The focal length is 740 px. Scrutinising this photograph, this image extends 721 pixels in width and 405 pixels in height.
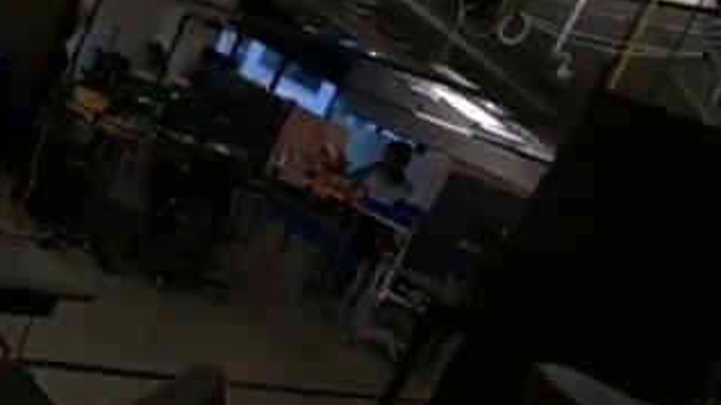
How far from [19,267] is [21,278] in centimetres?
3.4

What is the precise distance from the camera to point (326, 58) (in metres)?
5.491

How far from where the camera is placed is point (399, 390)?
365.5 cm

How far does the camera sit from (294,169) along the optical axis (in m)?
5.367

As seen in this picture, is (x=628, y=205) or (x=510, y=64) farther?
(x=510, y=64)

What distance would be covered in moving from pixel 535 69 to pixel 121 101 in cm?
291.9

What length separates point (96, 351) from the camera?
3348 mm

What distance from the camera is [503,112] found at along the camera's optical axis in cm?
535.6

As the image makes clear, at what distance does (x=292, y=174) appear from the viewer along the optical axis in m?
5.360

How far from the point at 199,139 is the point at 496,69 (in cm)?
216.1

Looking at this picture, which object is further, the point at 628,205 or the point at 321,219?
the point at 321,219

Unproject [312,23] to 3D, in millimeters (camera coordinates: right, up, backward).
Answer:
(-369, 1309, -5590)

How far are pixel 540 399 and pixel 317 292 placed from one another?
5265mm

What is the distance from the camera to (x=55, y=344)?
3.230m

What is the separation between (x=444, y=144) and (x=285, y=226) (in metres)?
1.285

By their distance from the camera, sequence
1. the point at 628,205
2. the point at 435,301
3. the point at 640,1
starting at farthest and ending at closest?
the point at 435,301 > the point at 640,1 > the point at 628,205

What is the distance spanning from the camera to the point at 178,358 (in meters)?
3.741

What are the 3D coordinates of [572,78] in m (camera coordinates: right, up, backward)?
(1.425, 0.832, -5.241)

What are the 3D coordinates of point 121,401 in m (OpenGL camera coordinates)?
(-1.014, -0.842, -3.009)

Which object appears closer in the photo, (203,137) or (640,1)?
(640,1)

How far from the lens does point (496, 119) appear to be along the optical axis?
17.593 ft

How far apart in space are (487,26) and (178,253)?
2.715 meters

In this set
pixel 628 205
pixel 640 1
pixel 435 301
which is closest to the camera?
pixel 628 205
